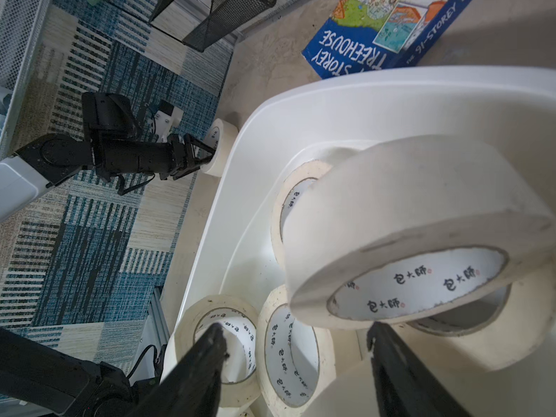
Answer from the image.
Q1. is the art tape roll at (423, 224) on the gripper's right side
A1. Yes

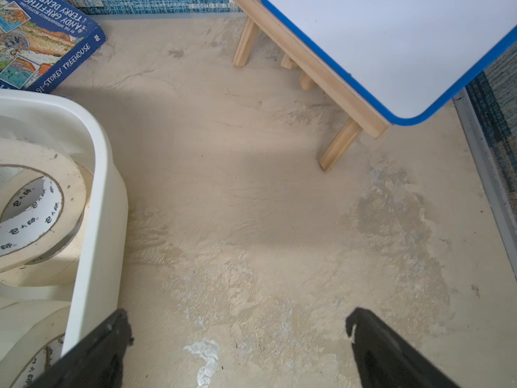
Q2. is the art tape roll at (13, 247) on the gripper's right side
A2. No

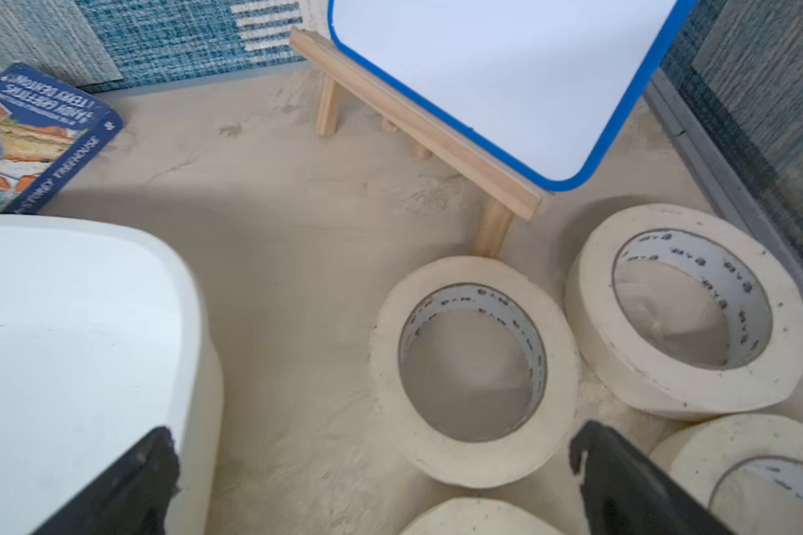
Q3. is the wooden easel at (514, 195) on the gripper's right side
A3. Yes

